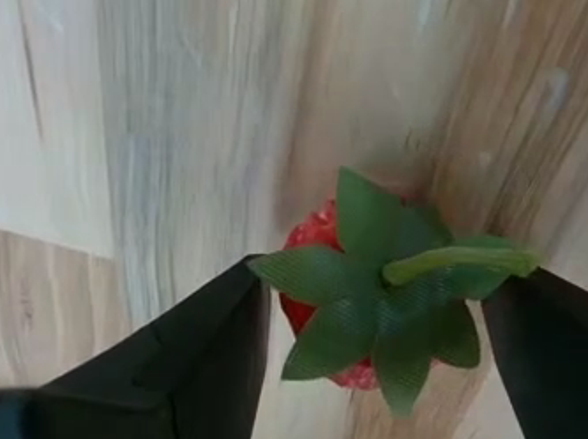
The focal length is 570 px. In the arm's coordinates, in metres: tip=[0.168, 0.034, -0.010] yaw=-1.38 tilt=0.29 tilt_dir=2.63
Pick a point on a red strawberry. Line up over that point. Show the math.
Red strawberry: at (316, 233)
Where the gripper would land: (373, 278)
Error right in the picture ≈ -0.009 m
Error up in the picture ≈ 0.016 m
Picture right, in the arm's axes = (cos(yaw), sin(yaw)) = (cos(-1.38), sin(-1.38)) = (0.190, -0.982)
Picture up, in the arm's axes = (-sin(yaw), cos(yaw)) = (0.982, 0.190)
Move = error right × picture right + error up × picture up = -0.009 × (0.190, -0.982) + 0.016 × (0.982, 0.190) = (0.014, 0.012) m
Target = tip + move = (0.168, 0.034) + (0.014, 0.012) = (0.182, 0.046) m
Distance to move = √(0.014² + 0.012²) = 0.018 m
Lined up before moving (within 0.02 m)? 0.018 < 0.02, so yes
